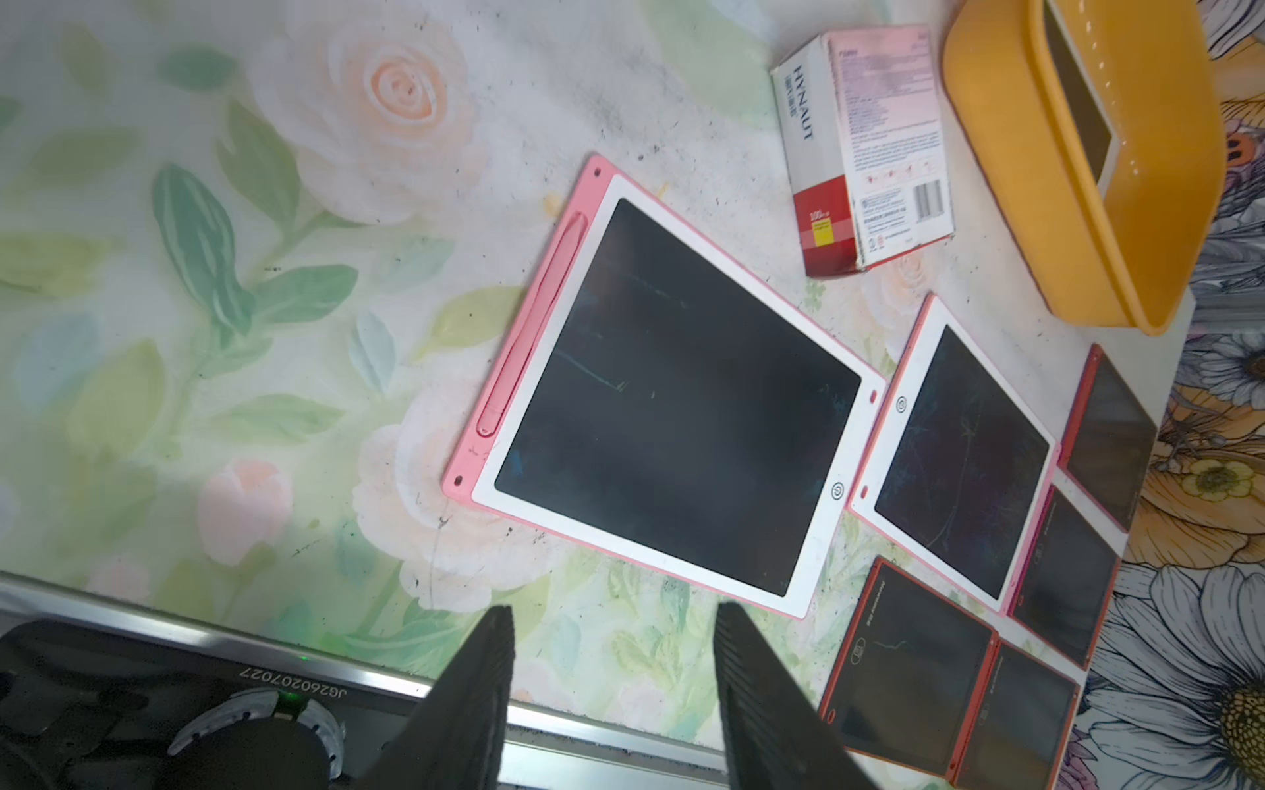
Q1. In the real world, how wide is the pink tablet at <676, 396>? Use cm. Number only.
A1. 19.1

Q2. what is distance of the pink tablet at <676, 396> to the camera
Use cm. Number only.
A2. 27.8

